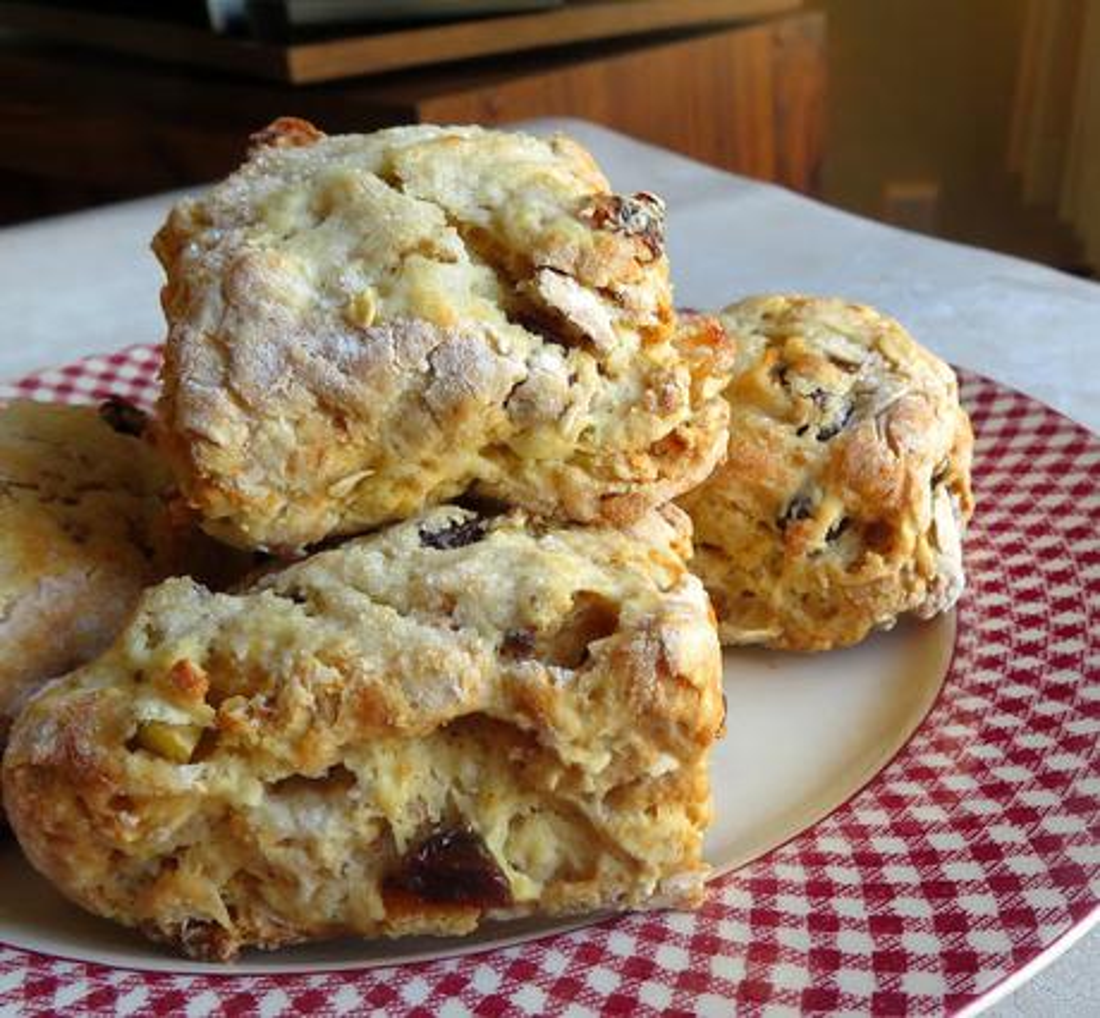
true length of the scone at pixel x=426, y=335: 66mm.
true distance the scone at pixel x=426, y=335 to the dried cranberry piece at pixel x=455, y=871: 61mm.
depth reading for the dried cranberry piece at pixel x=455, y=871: 254mm.
